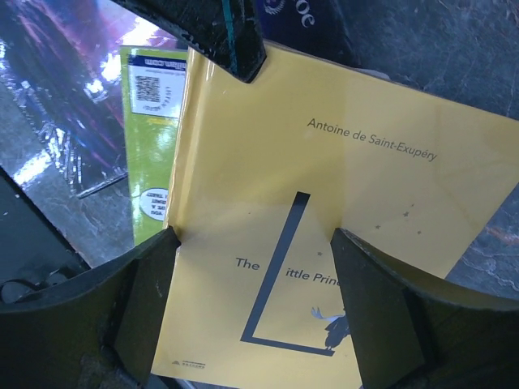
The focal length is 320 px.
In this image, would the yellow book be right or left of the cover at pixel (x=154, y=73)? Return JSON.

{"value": "right"}

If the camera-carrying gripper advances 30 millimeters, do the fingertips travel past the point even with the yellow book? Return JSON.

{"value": true}

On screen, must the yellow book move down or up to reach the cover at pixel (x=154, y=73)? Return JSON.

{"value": "up"}

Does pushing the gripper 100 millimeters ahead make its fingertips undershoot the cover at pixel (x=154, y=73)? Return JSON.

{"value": false}

